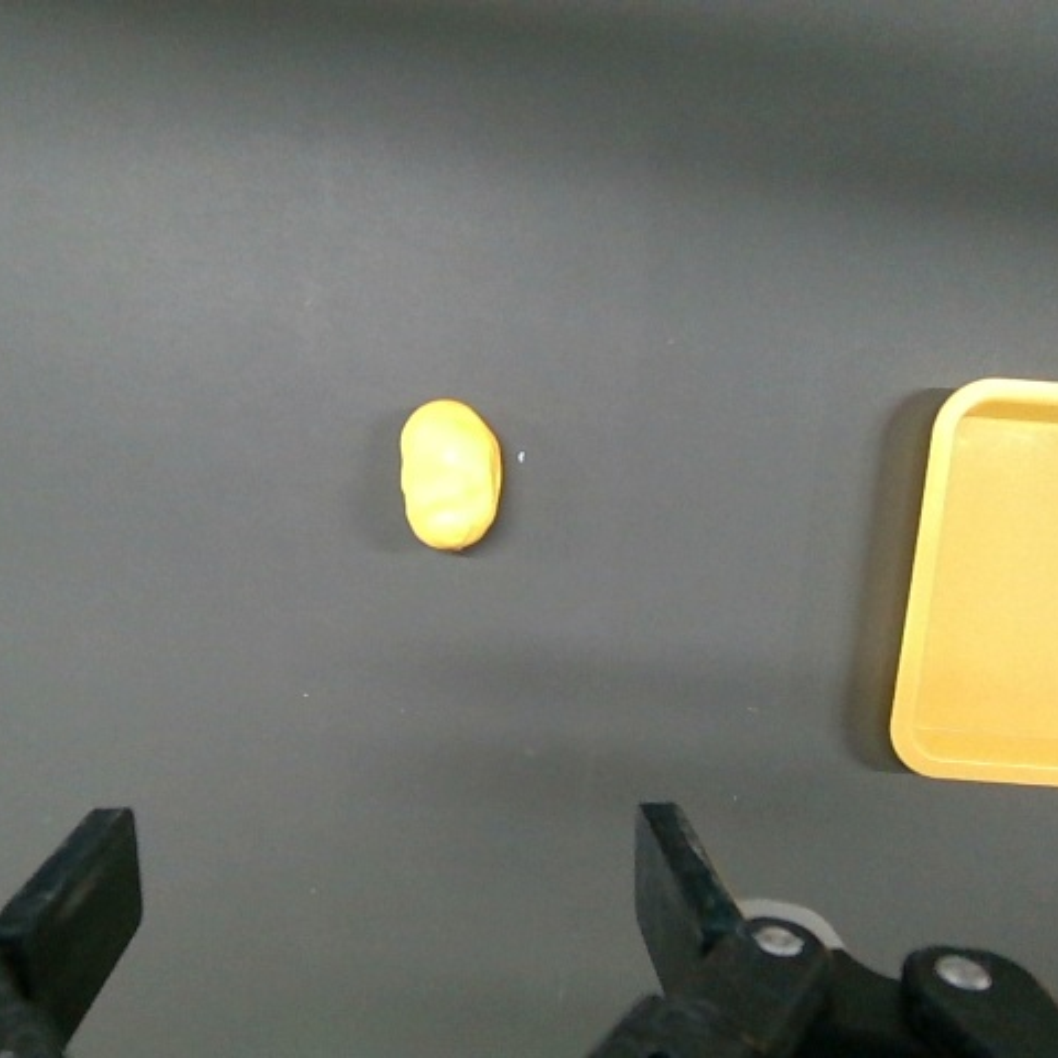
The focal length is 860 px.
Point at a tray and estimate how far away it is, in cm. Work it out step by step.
Position in the image: (1021, 638)
Edges: (1014, 780), (1040, 382)
Apparent size = √((1040 - 1014)² + (780 - 382)²) = 399 px
Actual size ≈ 26.3 cm
Distance from the camera = focal length × actual size / apparent size = 860 × 26.3 / 399 = 56.7 cm
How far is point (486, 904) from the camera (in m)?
0.612
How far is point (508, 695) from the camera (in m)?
0.592
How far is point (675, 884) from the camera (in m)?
0.122
